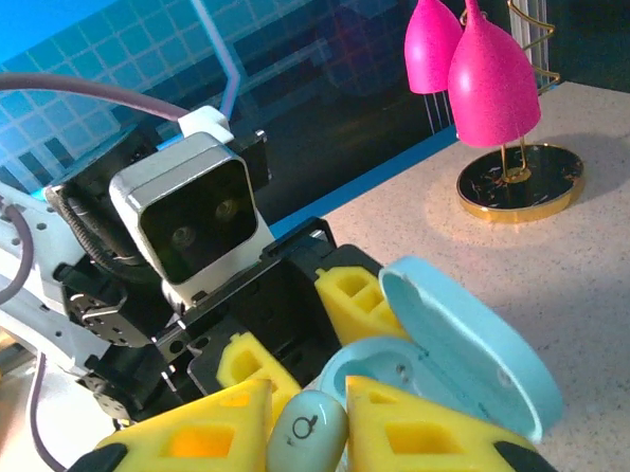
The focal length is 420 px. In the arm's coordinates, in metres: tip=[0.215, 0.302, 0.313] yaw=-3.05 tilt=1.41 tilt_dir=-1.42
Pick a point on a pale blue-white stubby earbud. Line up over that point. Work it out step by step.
Pale blue-white stubby earbud: at (305, 447)
Going straight down, the gripper lands at: (307, 399)
Error right in the image: about 0.001 m
Error up in the image: about -0.014 m
Image right, in the arm's axes = (cos(yaw), sin(yaw)) = (cos(-3.05), sin(-3.05)) = (-0.996, -0.091)
Image up, in the arm's axes = (-sin(yaw), cos(yaw)) = (0.091, -0.996)
Move = error right * image right + error up * image up = 0.001 * (-0.996, -0.091) + (-0.014) * (0.091, -0.996) = (-0.002, 0.014) m
New position = tip + move = (0.215, 0.302) + (-0.002, 0.014) = (0.213, 0.316) m
Length of the move = sqrt((-0.002)^2 + 0.014^2) = 0.014 m
Already lined up (within 0.02 m)? 0.014 < 0.02, so yes
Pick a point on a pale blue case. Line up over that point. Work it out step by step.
Pale blue case: at (467, 362)
Going straight down, the gripper lands at: (307, 399)
Error right in the image: about 0.037 m
Error up in the image: about 0.024 m
Image right, in the arm's axes = (cos(yaw), sin(yaw)) = (cos(-3.05), sin(-3.05)) = (-0.996, -0.091)
Image up, in the arm's axes = (-sin(yaw), cos(yaw)) = (0.091, -0.996)
Move = error right * image right + error up * image up = 0.037 * (-0.996, -0.091) + 0.024 * (0.091, -0.996) = (-0.035, -0.027) m
New position = tip + move = (0.215, 0.302) + (-0.035, -0.027) = (0.180, 0.275) m
Length of the move = sqrt((-0.035)^2 + (-0.027)^2) = 0.044 m
Already lined up (within 0.02 m)? 0.044 >= 0.02, so no
